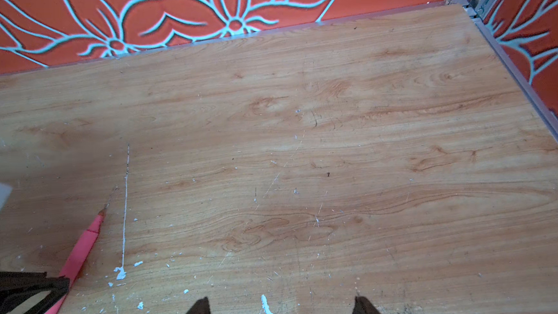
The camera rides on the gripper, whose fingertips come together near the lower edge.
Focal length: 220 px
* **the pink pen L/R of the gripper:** left
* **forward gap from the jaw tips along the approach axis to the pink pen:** 134 mm
